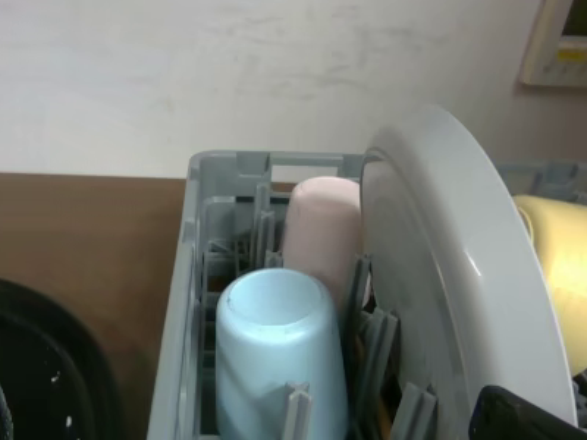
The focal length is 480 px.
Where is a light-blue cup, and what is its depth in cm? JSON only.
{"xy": [278, 349], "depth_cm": 20.9}
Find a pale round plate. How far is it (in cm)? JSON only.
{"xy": [458, 279], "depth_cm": 14.3}
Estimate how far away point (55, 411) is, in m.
0.29
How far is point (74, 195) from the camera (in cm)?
57.1
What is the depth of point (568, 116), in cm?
58.8
